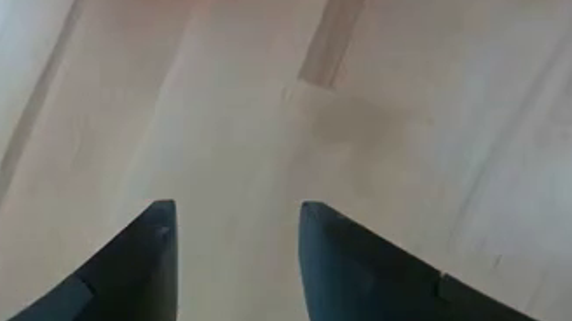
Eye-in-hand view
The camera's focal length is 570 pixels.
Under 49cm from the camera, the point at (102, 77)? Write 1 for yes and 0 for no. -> 1
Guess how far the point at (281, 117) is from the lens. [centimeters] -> 18.8cm.
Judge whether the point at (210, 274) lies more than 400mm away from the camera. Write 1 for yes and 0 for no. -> 0
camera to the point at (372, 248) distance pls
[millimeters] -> 88mm.
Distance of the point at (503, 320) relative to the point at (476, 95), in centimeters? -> 12.1cm.
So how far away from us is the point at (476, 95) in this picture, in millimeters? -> 179mm.
